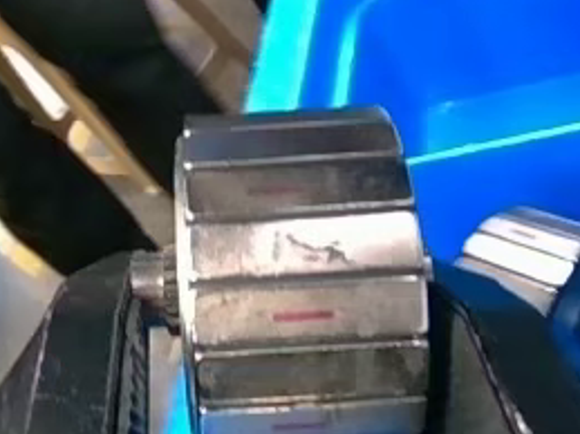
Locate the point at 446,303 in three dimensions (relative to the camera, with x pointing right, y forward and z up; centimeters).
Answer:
(1.4, 8.3, -0.8)

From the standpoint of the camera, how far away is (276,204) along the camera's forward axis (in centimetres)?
8.7

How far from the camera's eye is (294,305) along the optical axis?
0.083m

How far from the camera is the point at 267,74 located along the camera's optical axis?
0.228 metres

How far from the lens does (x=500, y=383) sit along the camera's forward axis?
75 millimetres

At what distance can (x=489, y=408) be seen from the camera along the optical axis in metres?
0.075

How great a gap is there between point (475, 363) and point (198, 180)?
3.1cm

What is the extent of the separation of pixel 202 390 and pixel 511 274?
0.110m

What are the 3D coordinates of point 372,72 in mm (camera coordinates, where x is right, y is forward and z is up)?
(22, 239, 39)

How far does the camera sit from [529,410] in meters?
0.073

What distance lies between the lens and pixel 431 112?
26.2 cm

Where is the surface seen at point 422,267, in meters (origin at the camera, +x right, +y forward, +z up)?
(0.012, 0.084, -0.005)

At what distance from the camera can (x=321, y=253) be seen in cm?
8.4

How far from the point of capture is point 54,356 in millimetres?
75

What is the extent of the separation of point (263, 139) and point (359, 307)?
0.069ft
